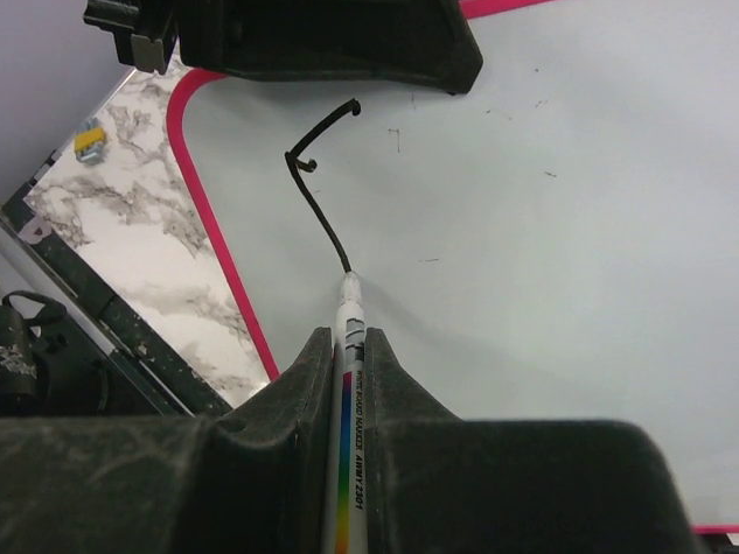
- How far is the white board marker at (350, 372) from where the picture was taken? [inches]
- approximately 5 inches
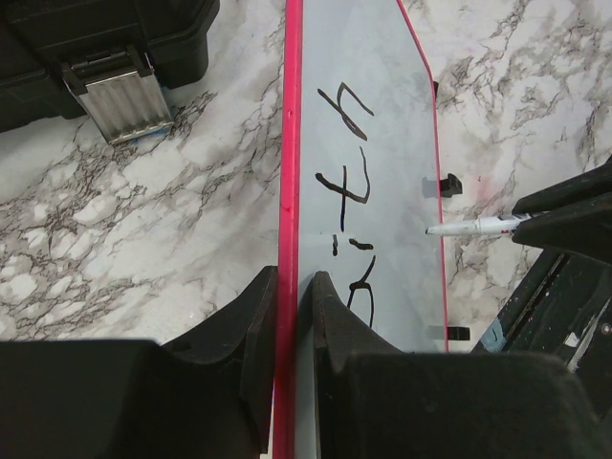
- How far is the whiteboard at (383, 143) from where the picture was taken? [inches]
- approximately 9 inches
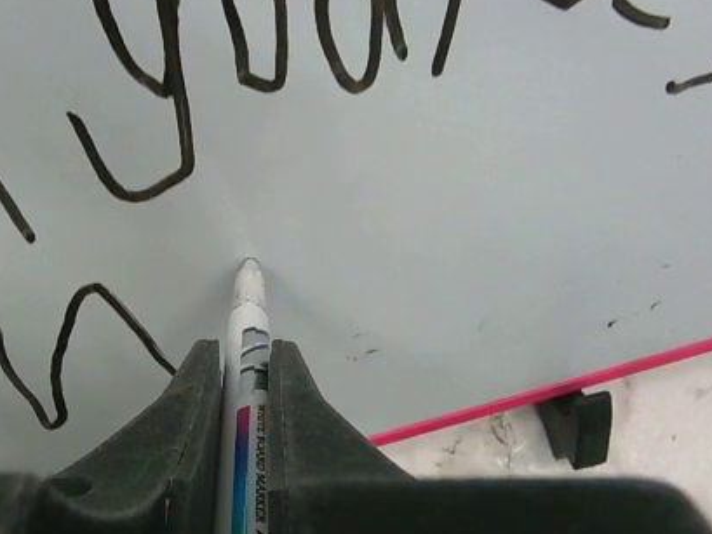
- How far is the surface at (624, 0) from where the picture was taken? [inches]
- approximately 7 inches
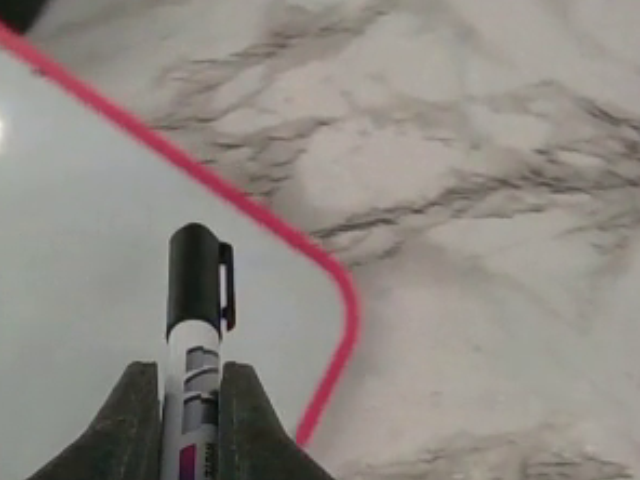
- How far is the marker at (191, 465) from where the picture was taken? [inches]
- approximately 5 inches
